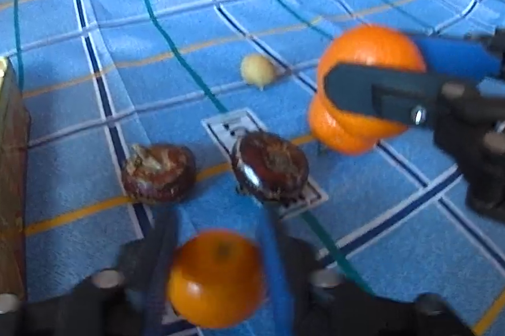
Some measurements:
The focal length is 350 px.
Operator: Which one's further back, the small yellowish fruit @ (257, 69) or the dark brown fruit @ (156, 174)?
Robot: The small yellowish fruit
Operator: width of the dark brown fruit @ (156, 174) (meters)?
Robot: 0.039 m
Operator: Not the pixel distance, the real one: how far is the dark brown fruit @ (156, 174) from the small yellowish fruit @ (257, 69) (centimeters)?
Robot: 12.9 cm
